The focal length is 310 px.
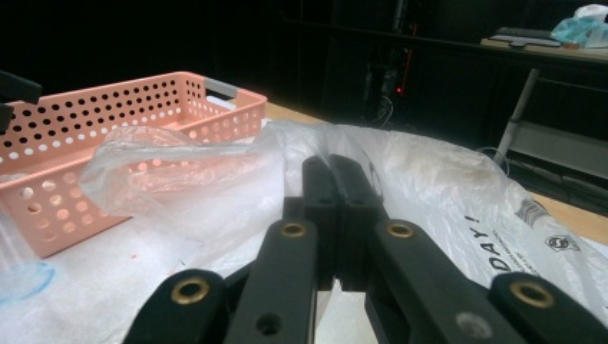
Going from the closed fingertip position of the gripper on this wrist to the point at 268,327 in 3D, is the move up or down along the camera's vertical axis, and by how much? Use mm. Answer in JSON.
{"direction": "down", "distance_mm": 19}

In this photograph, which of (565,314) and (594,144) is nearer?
(565,314)

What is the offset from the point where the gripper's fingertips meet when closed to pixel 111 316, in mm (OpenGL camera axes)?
(-151, -100, -116)

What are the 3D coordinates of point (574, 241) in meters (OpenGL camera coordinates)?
(0.214, -0.055, -0.244)

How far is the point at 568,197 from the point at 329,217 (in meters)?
1.831

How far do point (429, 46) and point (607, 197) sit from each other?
1.132 m

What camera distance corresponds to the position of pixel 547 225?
272 mm

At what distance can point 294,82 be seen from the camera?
61.51 inches

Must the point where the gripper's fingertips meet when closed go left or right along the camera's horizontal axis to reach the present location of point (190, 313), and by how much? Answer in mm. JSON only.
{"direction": "left", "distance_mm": 28}

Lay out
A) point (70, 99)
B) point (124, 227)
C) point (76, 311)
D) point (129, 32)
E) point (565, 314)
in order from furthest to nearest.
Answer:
point (129, 32)
point (70, 99)
point (124, 227)
point (76, 311)
point (565, 314)

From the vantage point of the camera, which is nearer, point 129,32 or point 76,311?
point 76,311

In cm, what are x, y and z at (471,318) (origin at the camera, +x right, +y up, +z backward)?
(2.6, -2.3, -4.9)

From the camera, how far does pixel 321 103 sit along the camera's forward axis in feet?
5.098

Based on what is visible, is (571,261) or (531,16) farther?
(531,16)

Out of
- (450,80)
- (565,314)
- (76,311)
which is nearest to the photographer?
(565,314)

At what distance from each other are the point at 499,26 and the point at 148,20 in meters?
1.598

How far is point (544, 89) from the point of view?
4.303ft

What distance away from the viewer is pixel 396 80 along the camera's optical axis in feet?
6.362

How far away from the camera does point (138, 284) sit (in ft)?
0.828

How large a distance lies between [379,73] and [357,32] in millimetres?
775

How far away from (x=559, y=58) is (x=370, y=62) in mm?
1074

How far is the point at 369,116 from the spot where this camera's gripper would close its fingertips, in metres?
1.889

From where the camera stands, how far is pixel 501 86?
142.8 centimetres

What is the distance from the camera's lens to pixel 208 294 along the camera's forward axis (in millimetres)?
56

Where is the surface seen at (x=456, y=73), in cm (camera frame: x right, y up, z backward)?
(81.5, 52.2, -165.0)

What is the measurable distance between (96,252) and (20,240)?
0.263 ft

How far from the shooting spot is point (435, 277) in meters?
0.058
